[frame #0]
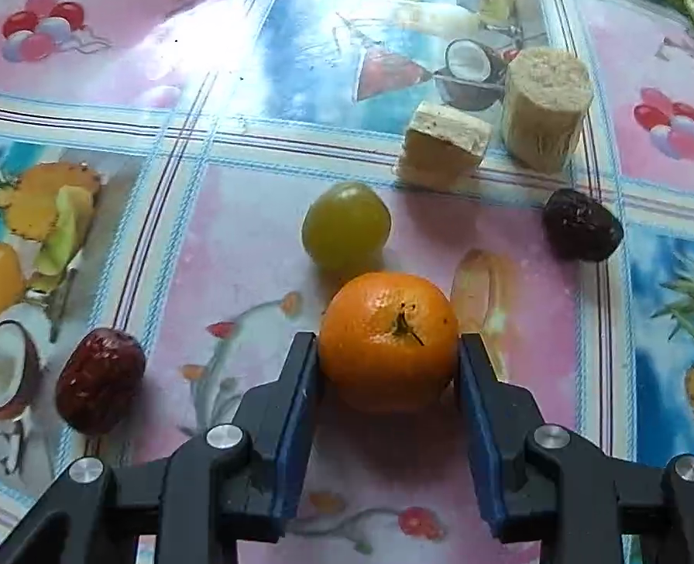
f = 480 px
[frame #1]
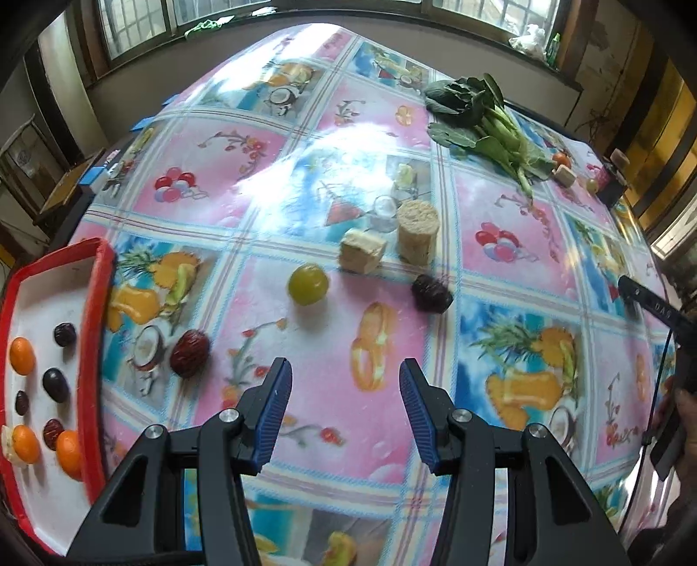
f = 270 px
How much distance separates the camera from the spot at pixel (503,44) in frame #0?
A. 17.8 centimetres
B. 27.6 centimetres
A.

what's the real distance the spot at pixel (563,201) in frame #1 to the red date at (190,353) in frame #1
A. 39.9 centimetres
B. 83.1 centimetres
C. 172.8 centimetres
A.

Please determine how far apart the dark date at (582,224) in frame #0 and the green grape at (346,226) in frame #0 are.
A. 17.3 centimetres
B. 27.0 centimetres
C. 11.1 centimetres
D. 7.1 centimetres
D.

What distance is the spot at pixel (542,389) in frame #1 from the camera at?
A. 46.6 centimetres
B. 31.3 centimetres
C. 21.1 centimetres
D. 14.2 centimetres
D.

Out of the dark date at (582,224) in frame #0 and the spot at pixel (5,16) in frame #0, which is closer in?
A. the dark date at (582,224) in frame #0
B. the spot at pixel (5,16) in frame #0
A.

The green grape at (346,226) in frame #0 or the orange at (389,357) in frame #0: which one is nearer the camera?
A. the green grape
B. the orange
B.

